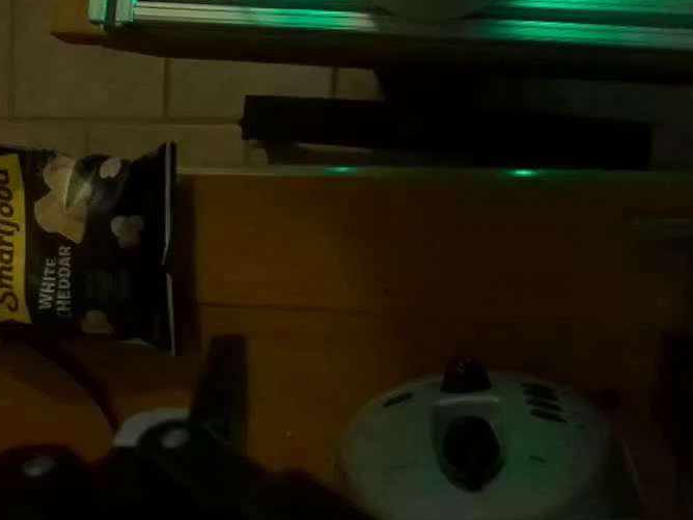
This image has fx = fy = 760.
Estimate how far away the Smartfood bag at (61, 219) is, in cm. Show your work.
Real span: about 10.6 cm
Opposite edges: (58, 333), (63, 154)
Span in pixels = sqrt((63 - 58)^2 + (333 - 154)^2) = 179 px
Distance = focal length * real span / span in pixels = 760 * 10.6 / 179 = 45.0 cm
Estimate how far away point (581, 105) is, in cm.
122.0
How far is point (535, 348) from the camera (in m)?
0.43
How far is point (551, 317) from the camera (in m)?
0.43
